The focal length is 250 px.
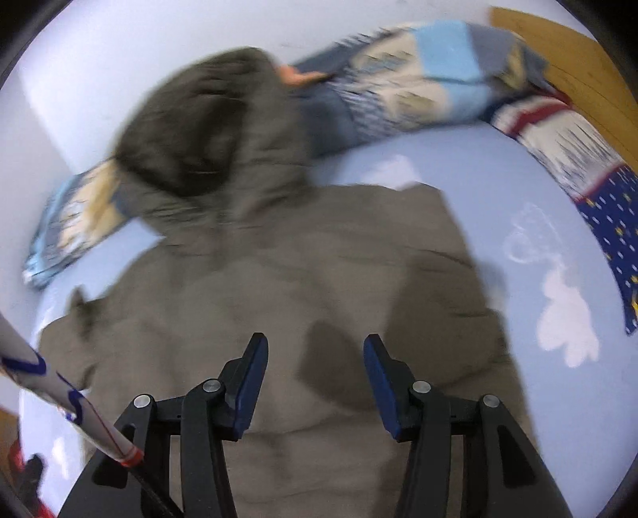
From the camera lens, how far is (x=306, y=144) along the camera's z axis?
278 millimetres

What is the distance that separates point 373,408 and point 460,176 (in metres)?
0.340

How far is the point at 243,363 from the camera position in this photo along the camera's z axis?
9.1 cm

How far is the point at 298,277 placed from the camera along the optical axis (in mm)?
203

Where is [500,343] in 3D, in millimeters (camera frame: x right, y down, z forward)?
(158, 58, 158)

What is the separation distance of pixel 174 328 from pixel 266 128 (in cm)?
23.9

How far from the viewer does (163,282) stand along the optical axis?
10.85 inches

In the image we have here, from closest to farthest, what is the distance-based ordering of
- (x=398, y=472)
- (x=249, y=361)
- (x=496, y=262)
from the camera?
(x=249, y=361) < (x=398, y=472) < (x=496, y=262)

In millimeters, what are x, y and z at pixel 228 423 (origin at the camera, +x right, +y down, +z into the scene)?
(-27, 46, 62)

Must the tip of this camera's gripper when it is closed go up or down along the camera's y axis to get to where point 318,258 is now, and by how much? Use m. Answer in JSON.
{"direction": "up", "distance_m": 0.050}

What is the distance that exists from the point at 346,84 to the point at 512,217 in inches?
14.95

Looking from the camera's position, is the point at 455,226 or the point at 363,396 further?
the point at 455,226

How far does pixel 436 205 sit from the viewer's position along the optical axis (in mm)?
206

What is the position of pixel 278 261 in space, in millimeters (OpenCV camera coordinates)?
(-32, -12, 217)

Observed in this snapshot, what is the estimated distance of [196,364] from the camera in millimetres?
175

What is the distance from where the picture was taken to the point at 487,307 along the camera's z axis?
0.530 ft

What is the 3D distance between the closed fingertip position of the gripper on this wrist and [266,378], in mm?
65

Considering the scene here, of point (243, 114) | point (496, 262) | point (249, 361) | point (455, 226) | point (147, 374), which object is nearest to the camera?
point (249, 361)

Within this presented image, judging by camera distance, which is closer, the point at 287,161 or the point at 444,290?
the point at 444,290

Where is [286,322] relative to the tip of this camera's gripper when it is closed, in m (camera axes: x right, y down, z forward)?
(-0.023, -0.001, 0.054)

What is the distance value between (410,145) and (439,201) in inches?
9.09

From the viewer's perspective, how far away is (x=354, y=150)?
389mm

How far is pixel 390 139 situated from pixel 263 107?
0.846ft

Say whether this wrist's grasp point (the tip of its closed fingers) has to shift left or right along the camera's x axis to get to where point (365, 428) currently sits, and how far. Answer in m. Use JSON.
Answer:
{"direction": "right", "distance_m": 0.035}

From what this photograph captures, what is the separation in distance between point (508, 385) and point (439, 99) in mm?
453

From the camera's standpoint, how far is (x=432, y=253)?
18.5 centimetres

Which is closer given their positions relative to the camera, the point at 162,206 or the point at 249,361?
the point at 249,361
